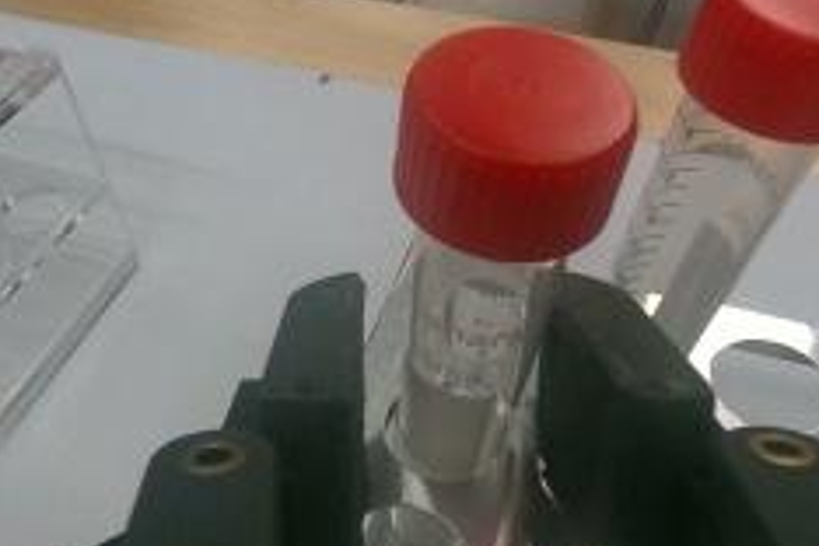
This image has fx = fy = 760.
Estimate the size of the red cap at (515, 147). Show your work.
Physical span: about 2.0 cm
Endpoints: (501, 261), (530, 28)
Apparent span = sqrt((530 - 501)^2 + (261 - 28)^2) = 235 px
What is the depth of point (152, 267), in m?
0.24
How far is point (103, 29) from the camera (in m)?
0.37
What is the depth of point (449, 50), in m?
0.06
